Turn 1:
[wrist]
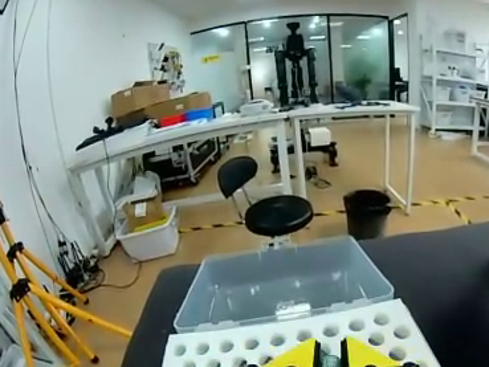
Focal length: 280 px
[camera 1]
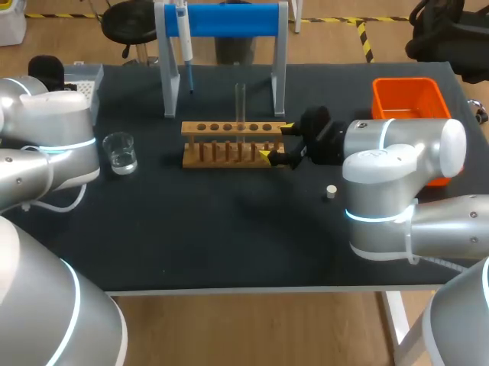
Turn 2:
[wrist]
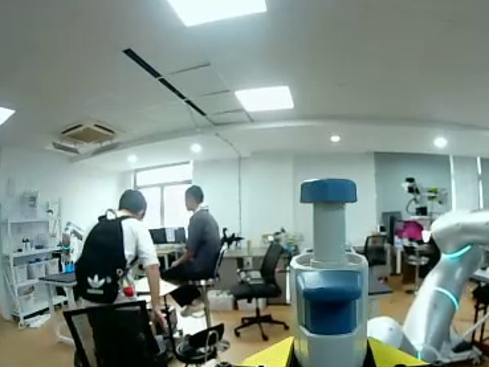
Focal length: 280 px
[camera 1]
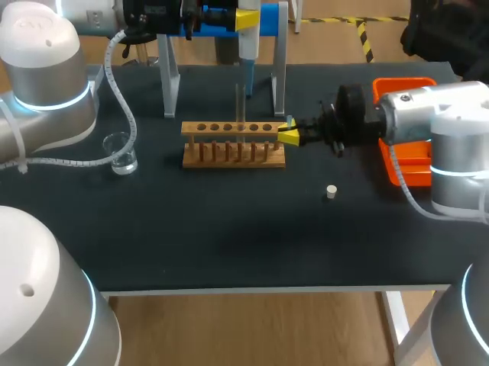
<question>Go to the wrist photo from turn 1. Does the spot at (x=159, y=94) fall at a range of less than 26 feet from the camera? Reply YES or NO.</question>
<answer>YES</answer>
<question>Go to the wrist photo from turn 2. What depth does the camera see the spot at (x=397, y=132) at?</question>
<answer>12 feet</answer>
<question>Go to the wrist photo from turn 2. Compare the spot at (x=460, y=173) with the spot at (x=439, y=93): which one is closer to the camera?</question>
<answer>the spot at (x=439, y=93)</answer>
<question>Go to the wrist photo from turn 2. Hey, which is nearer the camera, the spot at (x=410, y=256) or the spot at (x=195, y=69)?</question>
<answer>the spot at (x=195, y=69)</answer>
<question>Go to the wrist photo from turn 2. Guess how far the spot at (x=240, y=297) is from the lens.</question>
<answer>9 feet</answer>
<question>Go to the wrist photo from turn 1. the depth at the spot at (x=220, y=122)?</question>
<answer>5 feet</answer>
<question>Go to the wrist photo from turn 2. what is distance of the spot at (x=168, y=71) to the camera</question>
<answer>8 feet</answer>
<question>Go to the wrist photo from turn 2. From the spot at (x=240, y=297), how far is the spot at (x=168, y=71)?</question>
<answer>8 feet</answer>
